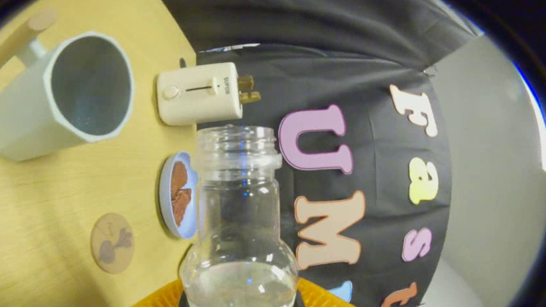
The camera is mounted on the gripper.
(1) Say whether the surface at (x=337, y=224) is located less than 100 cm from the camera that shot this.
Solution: Yes
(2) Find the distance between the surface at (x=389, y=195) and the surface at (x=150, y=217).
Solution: 96.2 cm
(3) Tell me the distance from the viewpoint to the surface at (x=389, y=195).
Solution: 88.4 cm
